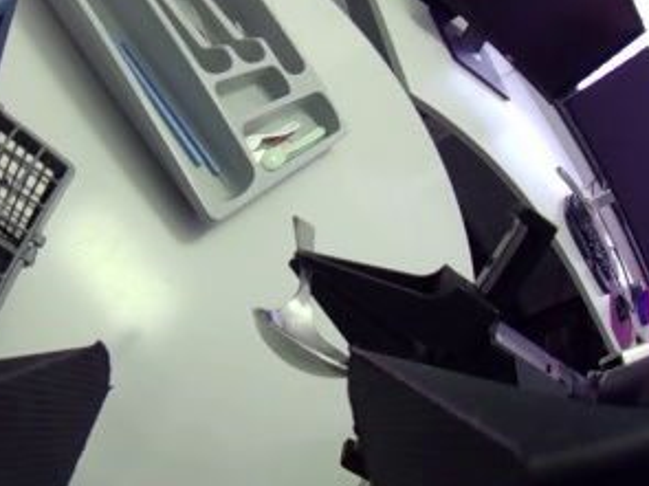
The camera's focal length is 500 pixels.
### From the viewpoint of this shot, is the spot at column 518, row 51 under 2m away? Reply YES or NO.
YES.

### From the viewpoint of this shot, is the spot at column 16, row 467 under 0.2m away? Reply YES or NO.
YES.

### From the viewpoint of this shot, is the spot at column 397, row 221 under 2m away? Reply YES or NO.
YES.

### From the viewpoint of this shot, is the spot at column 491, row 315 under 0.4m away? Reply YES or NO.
YES.

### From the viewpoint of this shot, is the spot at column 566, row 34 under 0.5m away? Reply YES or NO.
NO.

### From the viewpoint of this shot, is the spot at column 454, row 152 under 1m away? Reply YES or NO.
NO.

